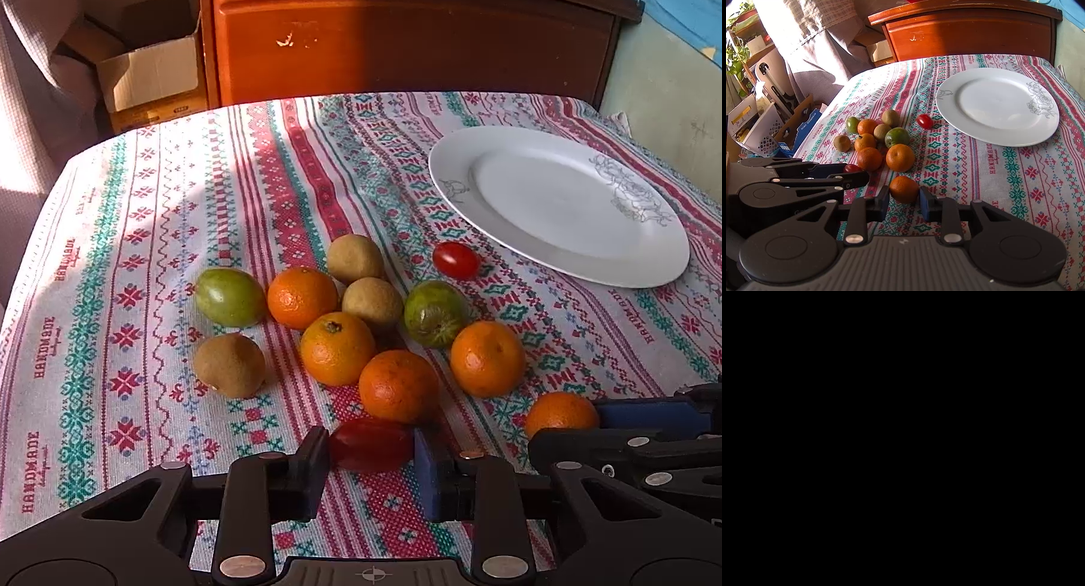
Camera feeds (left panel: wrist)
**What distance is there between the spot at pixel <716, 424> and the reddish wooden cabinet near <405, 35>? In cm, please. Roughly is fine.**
I'd say 40 cm.

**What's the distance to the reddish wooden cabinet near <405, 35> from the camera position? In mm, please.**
Close to 380 mm.

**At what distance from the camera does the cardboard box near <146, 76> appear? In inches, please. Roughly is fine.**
Roughly 18 in from the viewpoint.

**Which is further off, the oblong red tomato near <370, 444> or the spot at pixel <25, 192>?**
the spot at pixel <25, 192>

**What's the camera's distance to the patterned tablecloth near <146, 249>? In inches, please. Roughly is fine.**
Around 10 in.

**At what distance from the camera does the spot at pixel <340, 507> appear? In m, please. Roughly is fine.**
0.15 m, roughly.

